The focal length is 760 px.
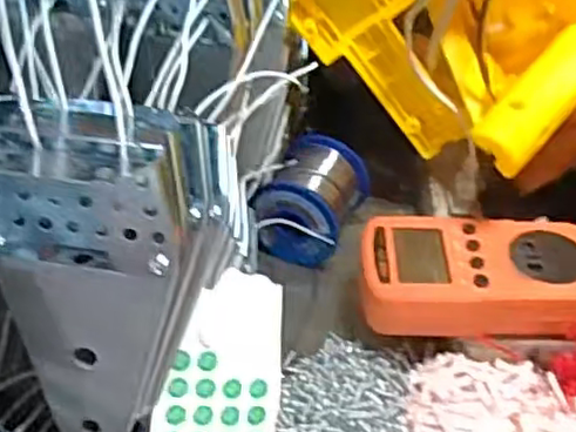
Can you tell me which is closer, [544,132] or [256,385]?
[256,385]

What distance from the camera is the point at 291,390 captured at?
0.401 metres

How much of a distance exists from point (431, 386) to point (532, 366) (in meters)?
0.060

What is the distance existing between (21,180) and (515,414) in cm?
27.0

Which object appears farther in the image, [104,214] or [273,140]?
[273,140]

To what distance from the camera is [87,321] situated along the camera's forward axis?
275mm

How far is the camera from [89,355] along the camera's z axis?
285 millimetres

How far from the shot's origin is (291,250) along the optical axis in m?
0.501

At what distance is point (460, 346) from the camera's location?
0.432 m

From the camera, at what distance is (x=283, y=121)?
1.632 ft

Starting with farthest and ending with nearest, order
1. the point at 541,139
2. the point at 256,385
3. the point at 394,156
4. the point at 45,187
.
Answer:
the point at 394,156 > the point at 541,139 > the point at 256,385 > the point at 45,187

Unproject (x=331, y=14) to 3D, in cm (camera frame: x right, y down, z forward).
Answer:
(2.6, -12.2, 46.1)

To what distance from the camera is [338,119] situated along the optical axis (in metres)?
0.562

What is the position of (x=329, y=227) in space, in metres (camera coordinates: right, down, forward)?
(0.026, 0.007, 0.473)

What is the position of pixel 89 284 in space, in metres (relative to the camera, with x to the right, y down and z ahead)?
(-0.070, 0.024, 0.264)

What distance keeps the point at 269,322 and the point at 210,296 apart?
0.107 ft

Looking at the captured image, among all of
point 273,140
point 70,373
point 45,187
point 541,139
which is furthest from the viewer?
point 273,140

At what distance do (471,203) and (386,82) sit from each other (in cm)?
9.5

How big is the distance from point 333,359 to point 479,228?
0.369ft

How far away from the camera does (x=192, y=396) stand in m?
0.355

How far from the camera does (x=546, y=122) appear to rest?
0.401 metres

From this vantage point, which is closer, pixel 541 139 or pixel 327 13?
pixel 541 139

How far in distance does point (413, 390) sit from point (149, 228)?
22.2 cm
